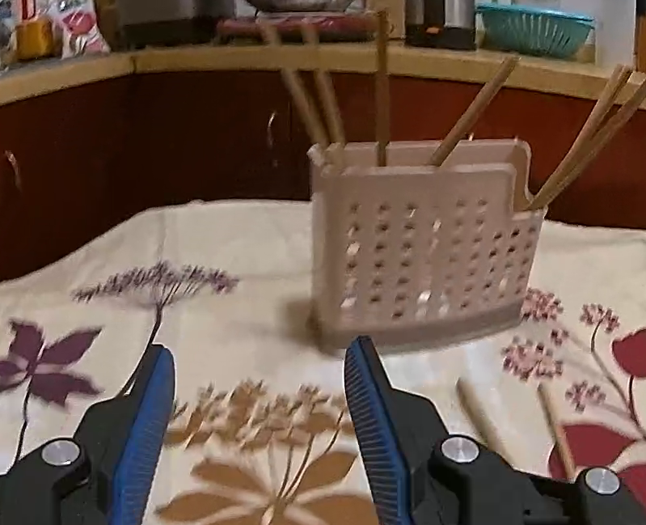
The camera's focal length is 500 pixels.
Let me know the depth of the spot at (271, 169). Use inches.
36.6 inches.

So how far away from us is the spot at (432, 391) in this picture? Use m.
0.339 metres.

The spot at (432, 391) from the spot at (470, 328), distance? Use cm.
7.6 centimetres.

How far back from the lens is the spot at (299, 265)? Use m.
0.516 metres.

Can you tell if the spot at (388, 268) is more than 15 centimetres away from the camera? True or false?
True.

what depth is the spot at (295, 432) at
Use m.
0.302 metres.

